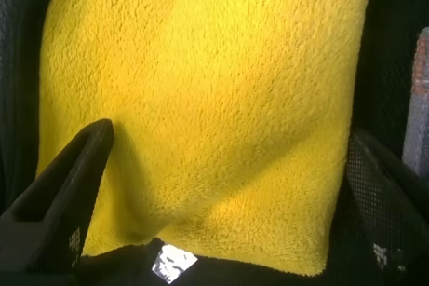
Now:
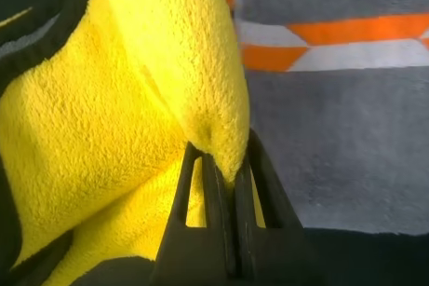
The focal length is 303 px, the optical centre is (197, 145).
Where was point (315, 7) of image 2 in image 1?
out of view
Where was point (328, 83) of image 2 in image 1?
out of view
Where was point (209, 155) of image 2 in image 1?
moved
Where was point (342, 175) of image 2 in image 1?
out of view
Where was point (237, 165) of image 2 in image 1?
moved
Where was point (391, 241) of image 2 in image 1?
out of view
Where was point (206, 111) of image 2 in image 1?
moved
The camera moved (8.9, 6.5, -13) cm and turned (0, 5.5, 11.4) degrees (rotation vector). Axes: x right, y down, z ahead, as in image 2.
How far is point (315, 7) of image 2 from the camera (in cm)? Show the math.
In image 1: out of view, so can't triangulate
Estimated depth ≈ 21.5 cm
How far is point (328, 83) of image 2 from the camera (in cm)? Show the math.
In image 1: out of view, so can't triangulate
Estimated depth ≈ 22.4 cm
